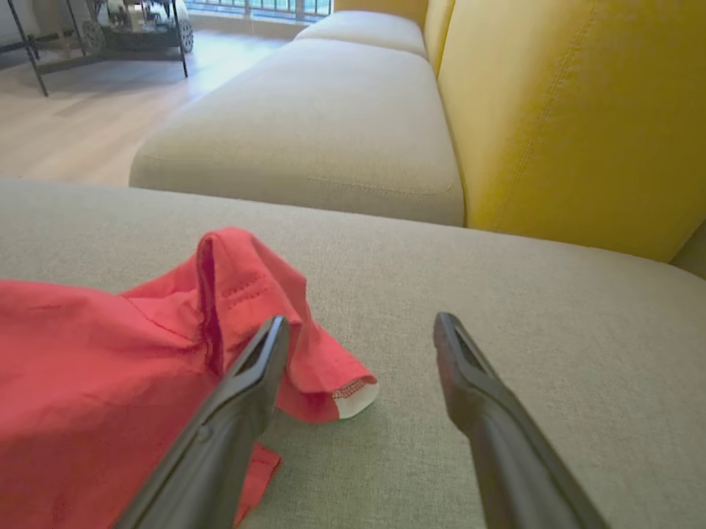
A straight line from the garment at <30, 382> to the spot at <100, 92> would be 79.3 inches long.
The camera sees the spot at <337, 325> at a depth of 10.4 inches.
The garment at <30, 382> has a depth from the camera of 6.5 inches.
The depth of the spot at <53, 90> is 65.4 inches.
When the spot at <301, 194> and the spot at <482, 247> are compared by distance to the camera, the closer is the spot at <482, 247>.
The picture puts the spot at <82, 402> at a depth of 6.0 inches.
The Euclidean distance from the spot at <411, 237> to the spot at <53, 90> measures 82.8 inches.
